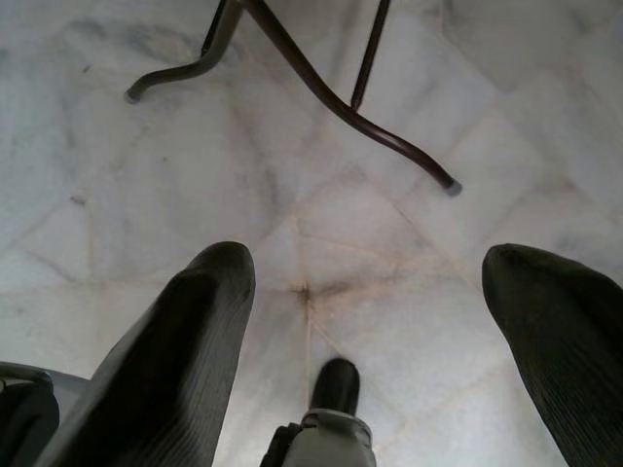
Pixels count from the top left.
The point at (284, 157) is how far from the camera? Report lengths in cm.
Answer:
About 74.0 centimetres.
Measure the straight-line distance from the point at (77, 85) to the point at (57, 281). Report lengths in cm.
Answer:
It's about 42.7 centimetres.
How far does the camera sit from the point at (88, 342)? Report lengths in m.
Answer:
Looks like 0.693 metres.
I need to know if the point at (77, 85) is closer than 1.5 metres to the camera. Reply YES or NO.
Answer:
YES.
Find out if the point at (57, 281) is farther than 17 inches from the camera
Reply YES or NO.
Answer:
YES.
